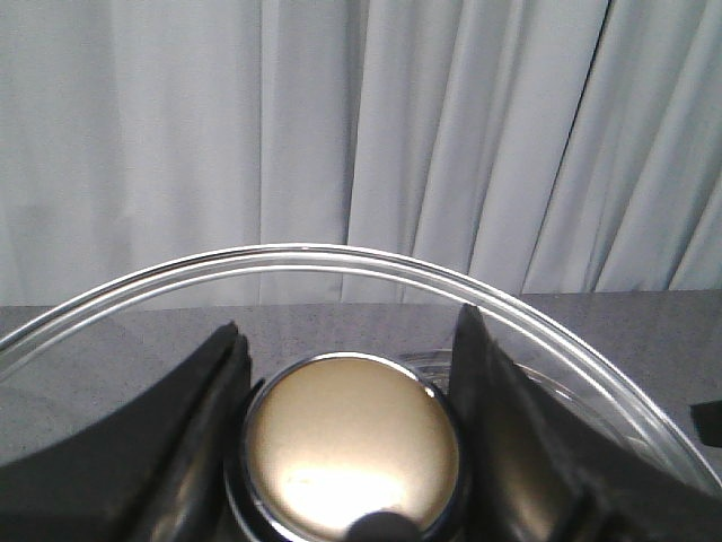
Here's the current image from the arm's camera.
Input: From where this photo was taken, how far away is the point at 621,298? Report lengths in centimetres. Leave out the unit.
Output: 88.0
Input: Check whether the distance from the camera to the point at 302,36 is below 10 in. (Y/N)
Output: N
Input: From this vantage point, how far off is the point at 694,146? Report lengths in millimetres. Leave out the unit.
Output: 789
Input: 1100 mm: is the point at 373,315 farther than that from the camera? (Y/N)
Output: N
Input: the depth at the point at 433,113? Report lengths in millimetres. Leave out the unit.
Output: 702
